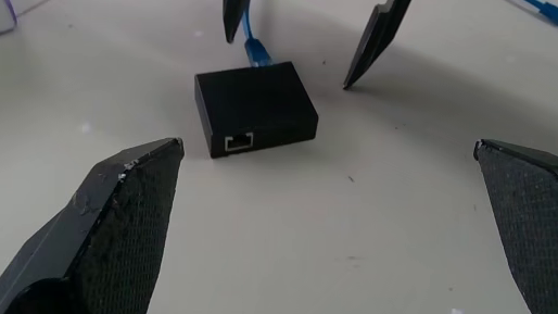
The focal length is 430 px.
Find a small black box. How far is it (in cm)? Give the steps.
Pixel: (253, 109)
Opposite edges: (201, 117), (309, 97)
Span in pixels = √((309 − 201)² + (117 − 97)²) = 110 px
Real span ≈ 5.4 cm
Depth = focal length × real span / span in pixels = 430 × 5.4 / 110 = 21.1 cm
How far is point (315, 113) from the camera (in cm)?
21.0
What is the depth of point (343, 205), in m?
0.190
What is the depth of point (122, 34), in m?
0.247
